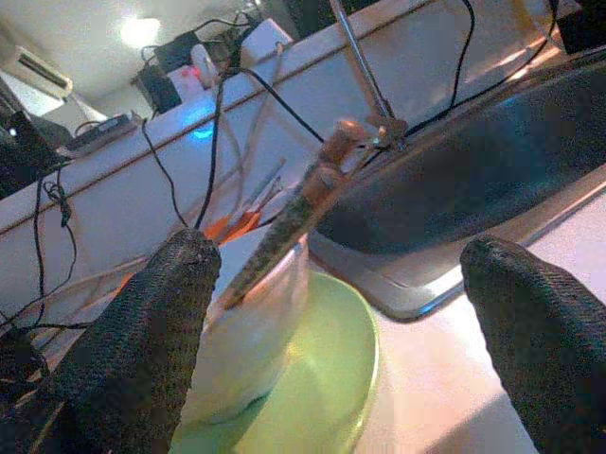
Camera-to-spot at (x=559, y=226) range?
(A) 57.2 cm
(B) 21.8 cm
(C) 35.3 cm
B
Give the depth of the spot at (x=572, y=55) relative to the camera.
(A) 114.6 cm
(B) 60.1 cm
B
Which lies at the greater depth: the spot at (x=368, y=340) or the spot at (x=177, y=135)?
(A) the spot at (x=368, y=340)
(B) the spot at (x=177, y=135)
B
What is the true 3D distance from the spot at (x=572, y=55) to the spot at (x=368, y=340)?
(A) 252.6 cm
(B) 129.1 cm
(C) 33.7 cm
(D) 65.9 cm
D
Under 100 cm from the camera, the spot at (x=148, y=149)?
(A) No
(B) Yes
B
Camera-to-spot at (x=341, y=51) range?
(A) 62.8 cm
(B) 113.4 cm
A
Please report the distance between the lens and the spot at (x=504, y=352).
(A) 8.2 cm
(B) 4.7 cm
A
